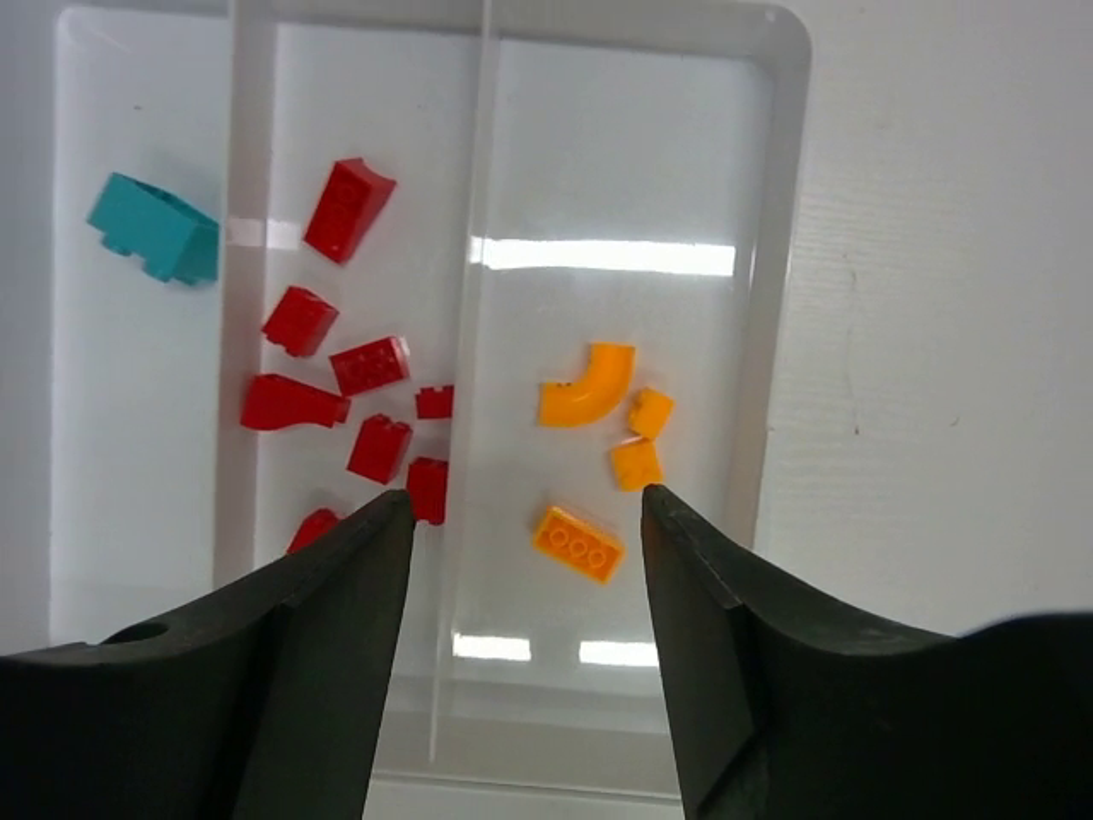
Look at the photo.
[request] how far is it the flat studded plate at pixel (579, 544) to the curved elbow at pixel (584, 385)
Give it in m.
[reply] ~0.060 m
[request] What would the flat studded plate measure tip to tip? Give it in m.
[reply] I'd guess 0.035 m.
